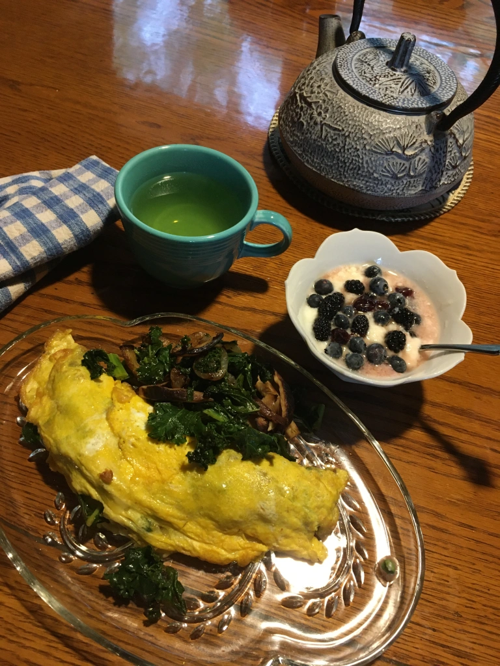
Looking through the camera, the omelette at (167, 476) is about 0.345m away.
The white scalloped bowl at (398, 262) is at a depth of 0.429m.
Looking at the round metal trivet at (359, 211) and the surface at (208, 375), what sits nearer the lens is the surface at (208, 375).
